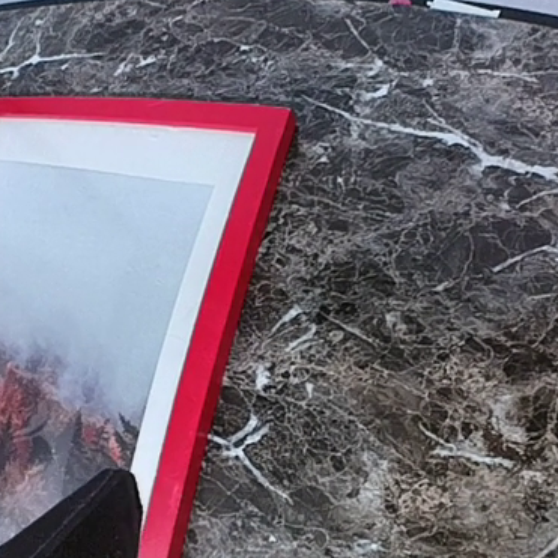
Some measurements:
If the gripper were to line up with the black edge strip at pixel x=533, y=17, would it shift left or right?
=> right
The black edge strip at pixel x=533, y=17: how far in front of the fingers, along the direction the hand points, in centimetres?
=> 37.7
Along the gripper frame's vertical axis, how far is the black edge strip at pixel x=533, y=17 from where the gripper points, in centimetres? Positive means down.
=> -9.2
